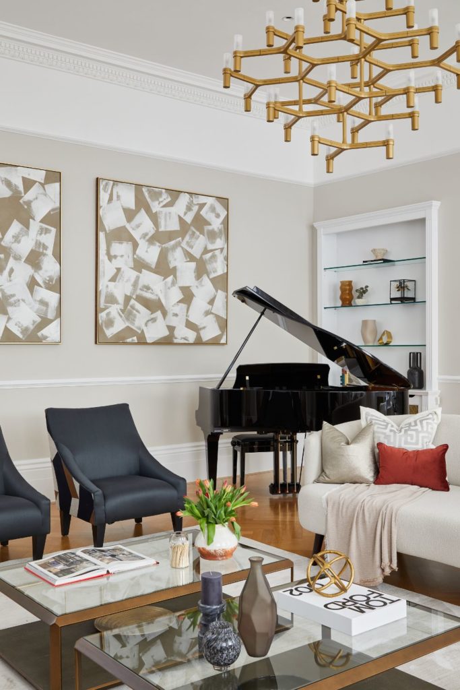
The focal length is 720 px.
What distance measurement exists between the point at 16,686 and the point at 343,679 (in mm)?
1324

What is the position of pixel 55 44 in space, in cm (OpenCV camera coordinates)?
(-139, -239, 572)

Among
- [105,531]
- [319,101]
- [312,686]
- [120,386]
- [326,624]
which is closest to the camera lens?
[312,686]

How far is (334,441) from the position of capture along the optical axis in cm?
433

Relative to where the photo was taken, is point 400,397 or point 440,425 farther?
point 400,397

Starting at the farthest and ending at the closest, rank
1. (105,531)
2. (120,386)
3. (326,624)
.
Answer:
1. (120,386)
2. (105,531)
3. (326,624)

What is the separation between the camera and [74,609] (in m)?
2.59

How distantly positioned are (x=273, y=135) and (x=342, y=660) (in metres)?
6.00

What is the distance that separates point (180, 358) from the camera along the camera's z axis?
6.69m

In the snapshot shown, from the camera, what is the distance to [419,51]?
237 inches

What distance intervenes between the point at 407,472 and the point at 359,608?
5.82 feet

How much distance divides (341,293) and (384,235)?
28.7 inches

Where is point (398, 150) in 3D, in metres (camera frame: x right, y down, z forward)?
(1.59, -1.84, 6.80)

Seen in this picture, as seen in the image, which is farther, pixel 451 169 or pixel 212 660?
pixel 451 169

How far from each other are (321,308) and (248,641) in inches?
219

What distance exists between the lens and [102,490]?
4422mm

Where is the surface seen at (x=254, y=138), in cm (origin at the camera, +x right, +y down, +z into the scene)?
(25, -206, 718)

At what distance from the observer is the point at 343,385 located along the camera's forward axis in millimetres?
6957

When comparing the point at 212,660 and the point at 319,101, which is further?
the point at 319,101

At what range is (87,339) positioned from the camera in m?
6.11

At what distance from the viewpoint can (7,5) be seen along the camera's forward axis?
5.13 meters

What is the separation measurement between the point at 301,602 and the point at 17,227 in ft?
13.7

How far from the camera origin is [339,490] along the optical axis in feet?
13.4
